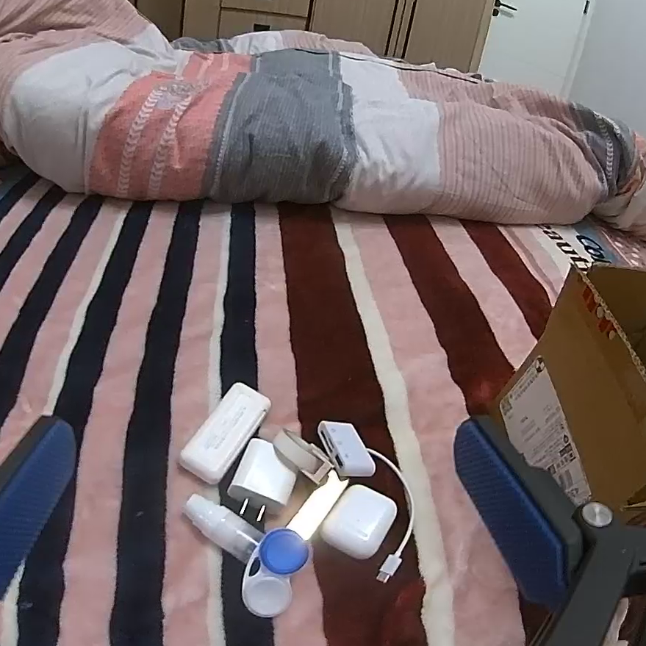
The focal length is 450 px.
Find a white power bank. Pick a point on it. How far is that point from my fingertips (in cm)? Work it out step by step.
Where the fingertips would meet: pixel (264, 405), depth ≈ 13.1 cm
White power bank: pixel (225, 431), depth ≈ 32.7 cm
Ahead = object depth - fingertip depth = 32.7 - 13.1 = 19.6 cm
Right of the fingertips ≈ -3.0 cm
Down from the fingertips ≈ 7.4 cm
Straight-line distance = √(ahead² + right² + down²) = √(19.6² + (-3.0)² + 7.4²) = 21.2 cm
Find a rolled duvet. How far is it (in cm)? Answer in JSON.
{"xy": [304, 136], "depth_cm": 55.9}
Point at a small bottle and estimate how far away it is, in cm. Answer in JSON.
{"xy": [217, 525], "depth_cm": 26.8}
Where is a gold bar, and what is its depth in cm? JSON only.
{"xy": [313, 508], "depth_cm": 28.7}
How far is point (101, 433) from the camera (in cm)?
32.2
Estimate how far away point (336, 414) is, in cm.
36.2
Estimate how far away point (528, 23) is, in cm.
214.5
